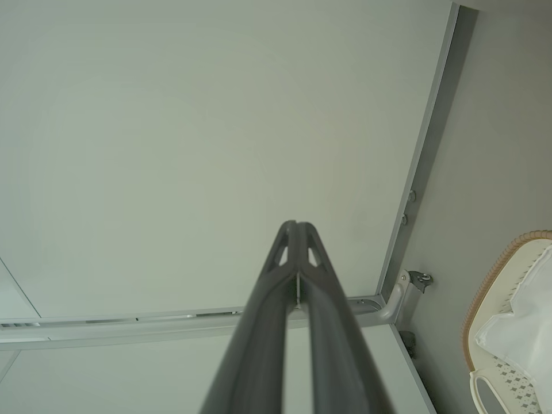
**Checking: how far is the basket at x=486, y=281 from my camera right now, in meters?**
Approximately 0.410 m.

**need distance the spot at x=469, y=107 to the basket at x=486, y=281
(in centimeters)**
The distance is about 42.1 cm.

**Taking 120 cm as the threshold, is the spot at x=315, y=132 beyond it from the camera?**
No.

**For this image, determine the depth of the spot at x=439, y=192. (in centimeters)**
Roughly 74.8 cm from the viewpoint.

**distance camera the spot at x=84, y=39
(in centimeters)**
Maybe 56.0 cm.

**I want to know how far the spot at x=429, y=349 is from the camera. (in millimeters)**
Roughly 808 mm from the viewpoint.

